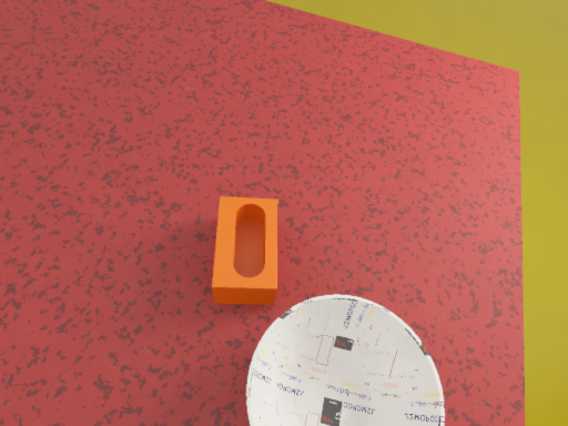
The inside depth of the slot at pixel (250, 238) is 3 centimetres.
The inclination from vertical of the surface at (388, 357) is 40 deg.
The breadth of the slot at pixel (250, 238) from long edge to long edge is 3 centimetres.
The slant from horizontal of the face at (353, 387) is 0 deg.
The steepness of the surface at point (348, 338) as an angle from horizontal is 46 deg.
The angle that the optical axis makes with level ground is 59 deg.
